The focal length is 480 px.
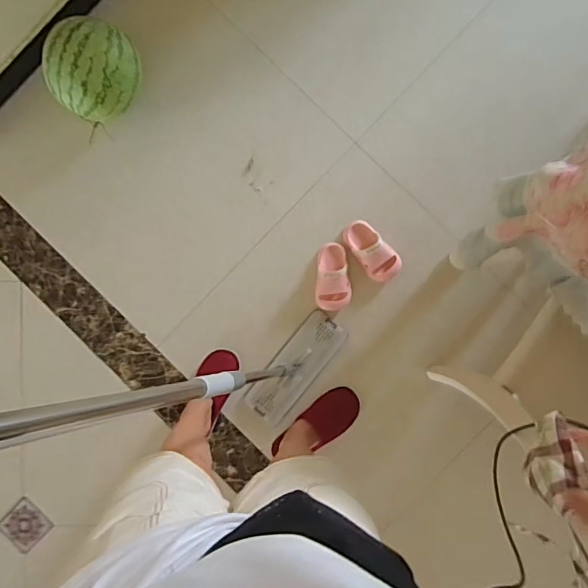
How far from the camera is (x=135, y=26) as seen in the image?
4.530 feet

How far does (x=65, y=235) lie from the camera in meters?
1.404

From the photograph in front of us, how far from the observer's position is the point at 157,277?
55.63 inches

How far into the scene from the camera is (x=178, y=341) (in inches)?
54.83

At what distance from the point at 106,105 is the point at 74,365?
724 millimetres

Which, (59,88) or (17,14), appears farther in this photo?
(17,14)

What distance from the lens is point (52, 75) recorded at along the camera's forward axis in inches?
47.75

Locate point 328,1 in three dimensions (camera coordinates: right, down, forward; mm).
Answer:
(103, -873, 1419)

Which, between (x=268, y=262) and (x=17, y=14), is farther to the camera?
(x=17, y=14)

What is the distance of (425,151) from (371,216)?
0.247 meters

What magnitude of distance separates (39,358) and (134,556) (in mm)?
1145

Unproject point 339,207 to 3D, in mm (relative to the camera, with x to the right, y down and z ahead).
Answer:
(129, -242, 1334)

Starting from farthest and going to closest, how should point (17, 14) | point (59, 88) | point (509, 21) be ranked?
point (17, 14)
point (509, 21)
point (59, 88)

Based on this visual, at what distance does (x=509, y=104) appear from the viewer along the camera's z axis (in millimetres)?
1345

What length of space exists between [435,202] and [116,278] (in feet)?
3.095

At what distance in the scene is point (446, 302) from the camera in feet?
4.303

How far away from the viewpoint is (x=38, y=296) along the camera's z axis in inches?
54.49

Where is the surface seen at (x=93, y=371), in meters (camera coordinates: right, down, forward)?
(-0.578, 0.224, 1.405)

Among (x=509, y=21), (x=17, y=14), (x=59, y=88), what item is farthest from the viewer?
(x=17, y=14)

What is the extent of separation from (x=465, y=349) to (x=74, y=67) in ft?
4.006

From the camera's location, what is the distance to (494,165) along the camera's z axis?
1348mm

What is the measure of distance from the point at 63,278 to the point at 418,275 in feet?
3.266

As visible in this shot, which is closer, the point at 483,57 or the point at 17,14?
the point at 483,57
